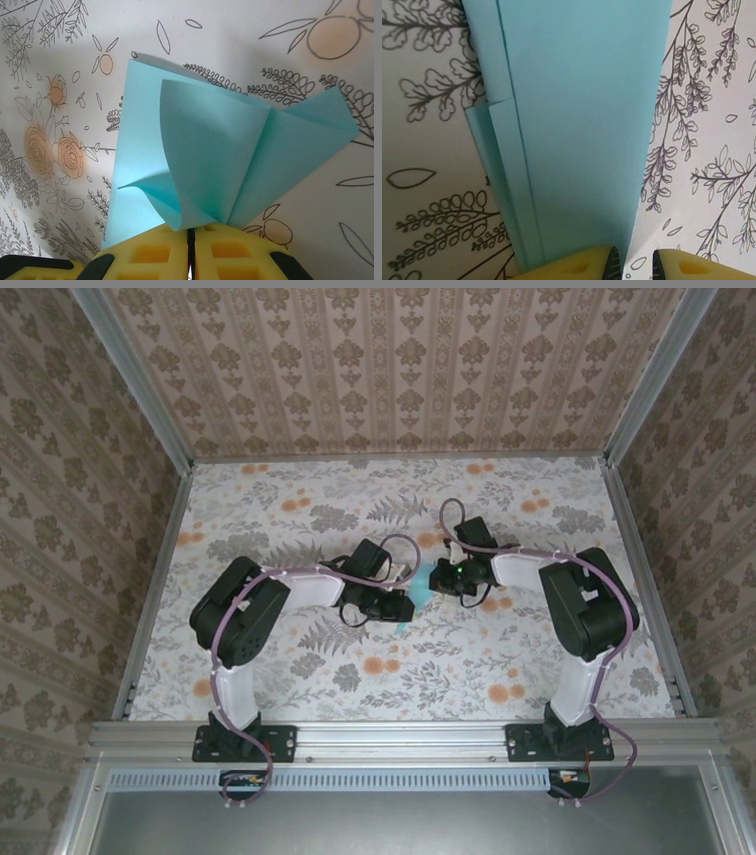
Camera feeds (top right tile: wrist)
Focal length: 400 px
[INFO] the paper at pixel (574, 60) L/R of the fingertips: Left
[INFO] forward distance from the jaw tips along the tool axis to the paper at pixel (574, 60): 0.7 centimetres
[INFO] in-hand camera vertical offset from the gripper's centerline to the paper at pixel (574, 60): Up: 4.8 centimetres
